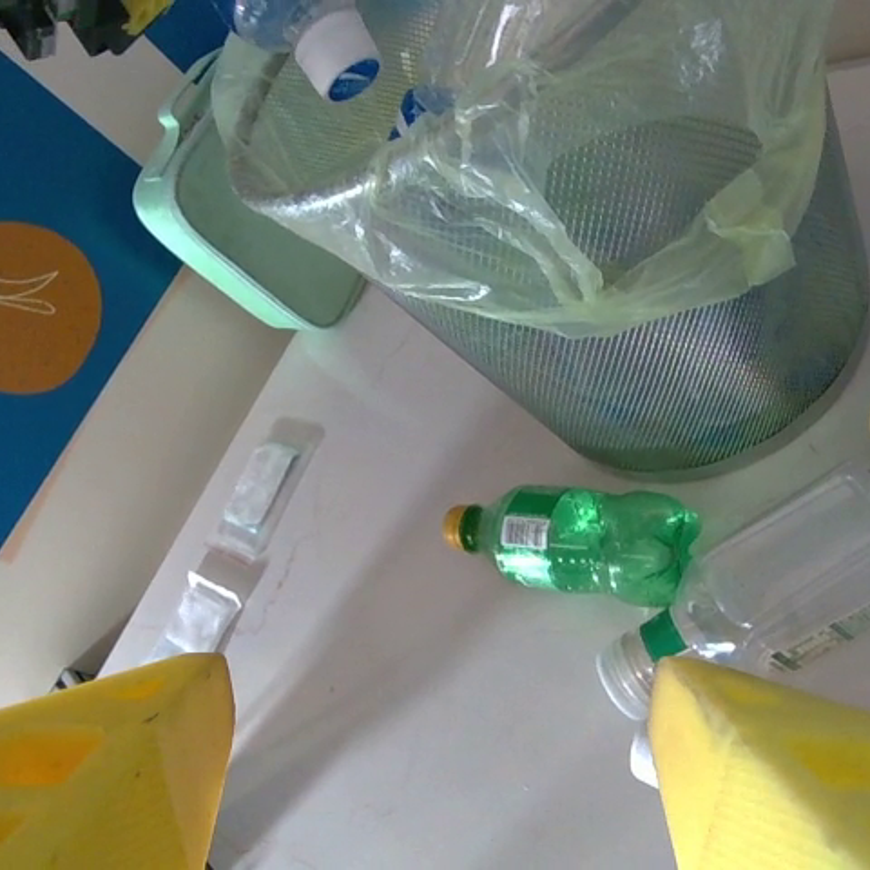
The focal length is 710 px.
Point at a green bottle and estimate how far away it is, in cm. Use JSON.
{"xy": [550, 539], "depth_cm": 39.5}
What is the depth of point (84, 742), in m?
0.070
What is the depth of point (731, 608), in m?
0.328
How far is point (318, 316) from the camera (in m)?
0.725
